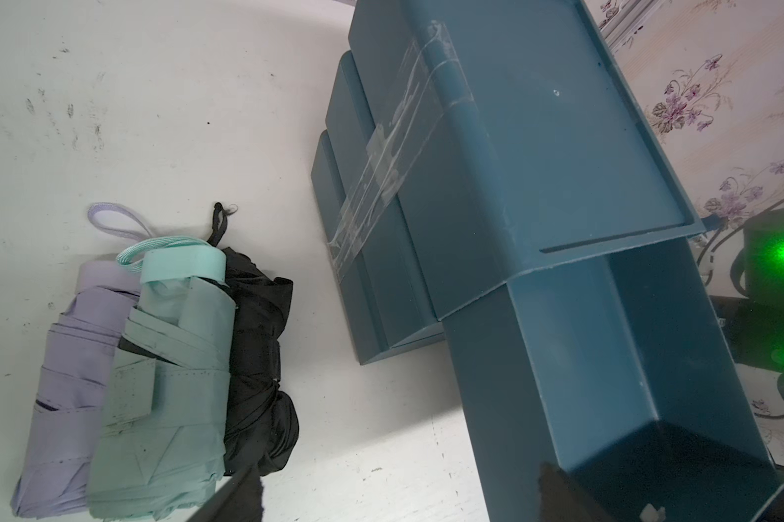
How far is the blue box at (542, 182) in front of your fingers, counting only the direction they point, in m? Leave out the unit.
0.115
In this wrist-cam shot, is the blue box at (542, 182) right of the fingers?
yes
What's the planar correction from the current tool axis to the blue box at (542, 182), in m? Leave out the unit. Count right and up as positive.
[0.070, 0.059]
